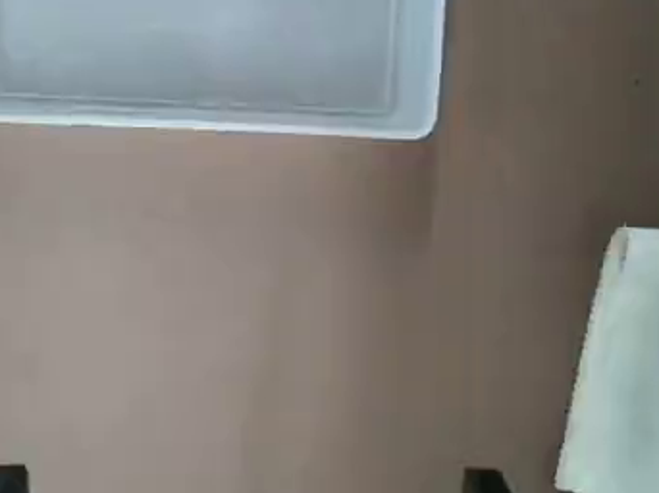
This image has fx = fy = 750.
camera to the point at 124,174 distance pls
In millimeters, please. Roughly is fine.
Approximately 544 millimetres
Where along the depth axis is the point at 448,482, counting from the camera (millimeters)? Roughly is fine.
Approximately 604 millimetres
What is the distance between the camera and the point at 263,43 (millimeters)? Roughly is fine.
Approximately 541 millimetres
